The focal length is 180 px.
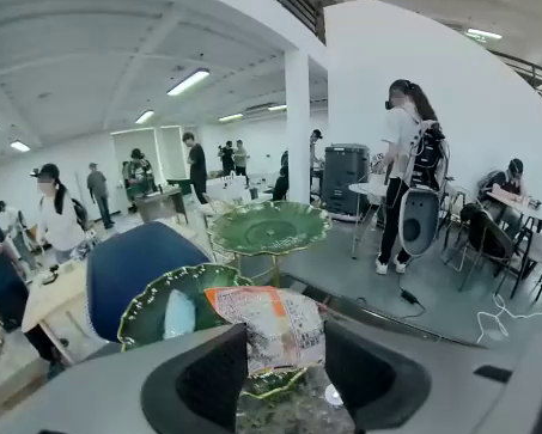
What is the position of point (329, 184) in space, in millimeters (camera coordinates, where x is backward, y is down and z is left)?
(-2484, -469, -825)

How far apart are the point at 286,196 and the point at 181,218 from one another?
2.417 m

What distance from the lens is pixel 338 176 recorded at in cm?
236.7

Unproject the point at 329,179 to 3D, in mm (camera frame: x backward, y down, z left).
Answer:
(-2467, -535, -820)

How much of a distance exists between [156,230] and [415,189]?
1417mm

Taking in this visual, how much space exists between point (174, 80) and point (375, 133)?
3.753 m

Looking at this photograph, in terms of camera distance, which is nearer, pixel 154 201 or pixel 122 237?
pixel 122 237

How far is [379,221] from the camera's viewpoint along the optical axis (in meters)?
2.190

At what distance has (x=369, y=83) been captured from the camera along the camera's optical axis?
2.293 meters

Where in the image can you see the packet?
[267,326]

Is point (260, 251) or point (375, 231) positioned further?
point (375, 231)

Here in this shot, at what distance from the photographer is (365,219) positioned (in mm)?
2433

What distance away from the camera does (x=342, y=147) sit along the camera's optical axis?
2.214 m

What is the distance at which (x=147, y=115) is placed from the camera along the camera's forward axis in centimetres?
377.4

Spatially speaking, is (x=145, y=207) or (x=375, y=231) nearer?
(x=375, y=231)

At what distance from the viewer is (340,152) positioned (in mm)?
2247

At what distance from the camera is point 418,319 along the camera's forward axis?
0.890 m

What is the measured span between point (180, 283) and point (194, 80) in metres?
3.384
